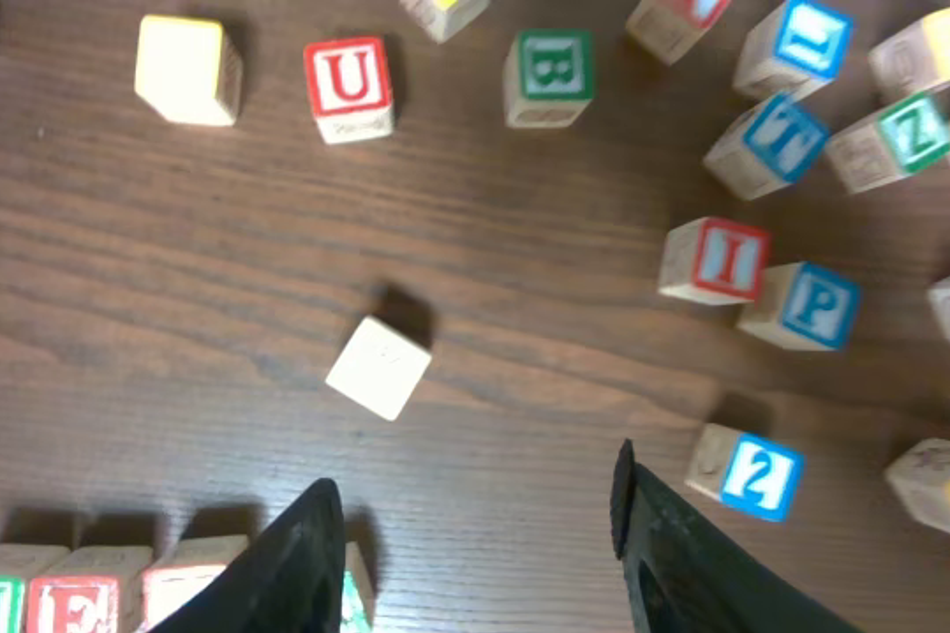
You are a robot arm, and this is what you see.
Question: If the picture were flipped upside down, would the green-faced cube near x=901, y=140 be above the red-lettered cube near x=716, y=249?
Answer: No

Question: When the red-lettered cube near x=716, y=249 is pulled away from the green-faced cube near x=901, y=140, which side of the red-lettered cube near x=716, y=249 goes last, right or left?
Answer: Right

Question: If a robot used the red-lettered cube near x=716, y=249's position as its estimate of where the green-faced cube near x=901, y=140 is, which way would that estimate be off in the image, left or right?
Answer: Left

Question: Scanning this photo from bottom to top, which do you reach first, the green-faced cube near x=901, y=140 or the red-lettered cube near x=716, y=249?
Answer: The red-lettered cube

